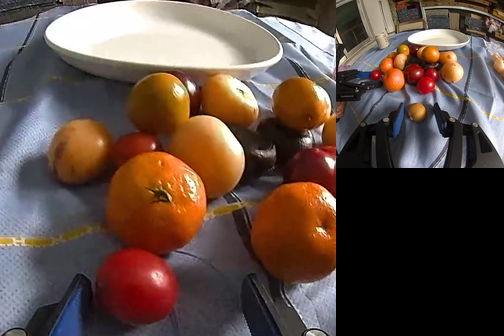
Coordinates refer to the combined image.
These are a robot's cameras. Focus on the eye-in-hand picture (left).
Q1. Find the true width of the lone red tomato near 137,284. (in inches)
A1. It's about 1.3 in across.

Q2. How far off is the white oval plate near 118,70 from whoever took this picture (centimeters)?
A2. The depth is 20.7 cm.

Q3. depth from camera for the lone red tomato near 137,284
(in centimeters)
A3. Maybe 10.4 cm.

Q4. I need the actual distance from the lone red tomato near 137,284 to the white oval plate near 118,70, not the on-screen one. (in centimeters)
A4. Around 16.9 cm, point to point.

